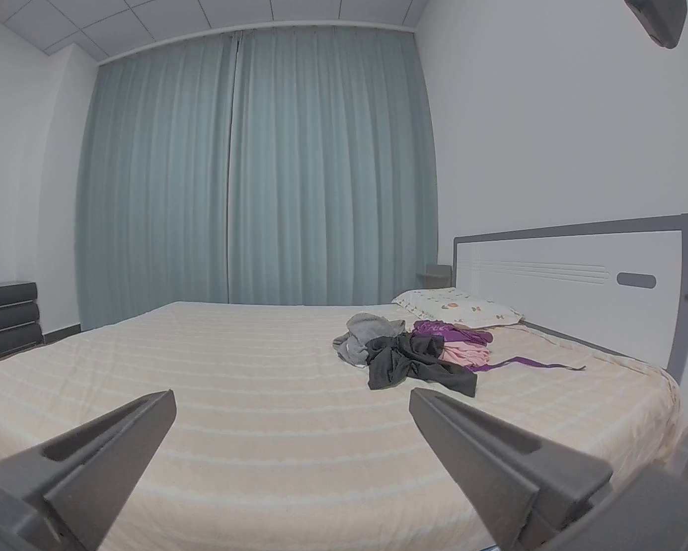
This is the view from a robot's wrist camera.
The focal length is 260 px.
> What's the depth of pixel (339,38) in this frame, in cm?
184.0 centimetres
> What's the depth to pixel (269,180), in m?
1.858 metres
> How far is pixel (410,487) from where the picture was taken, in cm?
31.7 centimetres
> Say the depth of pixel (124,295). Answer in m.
1.747 metres
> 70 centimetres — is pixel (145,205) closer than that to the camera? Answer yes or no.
no
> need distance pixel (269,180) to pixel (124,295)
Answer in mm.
1644 millimetres
